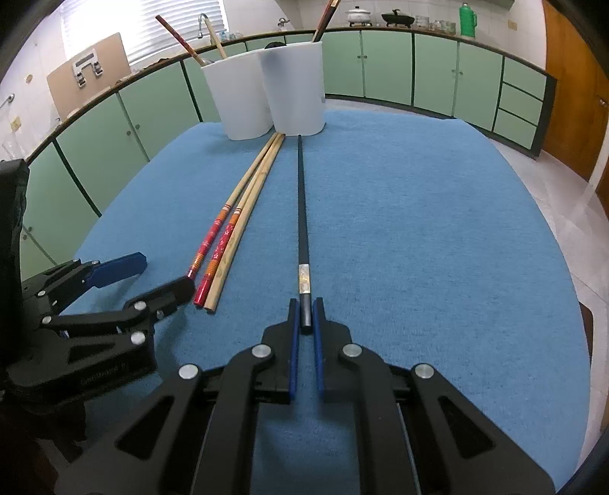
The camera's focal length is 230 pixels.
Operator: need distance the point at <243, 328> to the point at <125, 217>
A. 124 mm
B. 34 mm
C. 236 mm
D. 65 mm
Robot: C.
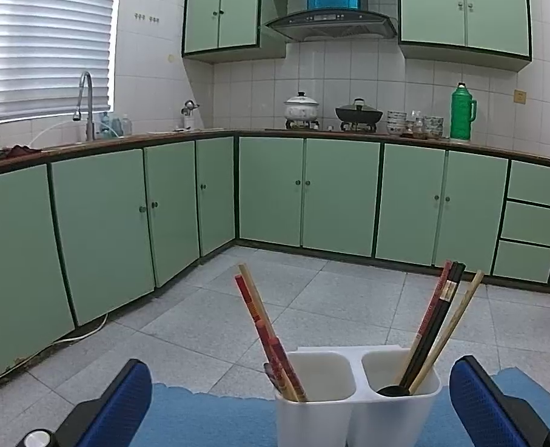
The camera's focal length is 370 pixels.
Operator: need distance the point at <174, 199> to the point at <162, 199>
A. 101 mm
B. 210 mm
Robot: A.
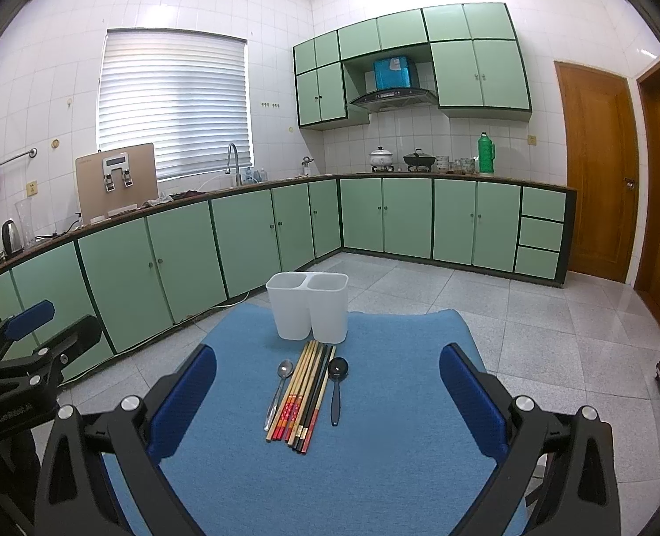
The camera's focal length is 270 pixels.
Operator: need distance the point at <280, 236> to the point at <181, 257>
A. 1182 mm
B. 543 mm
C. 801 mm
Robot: C.
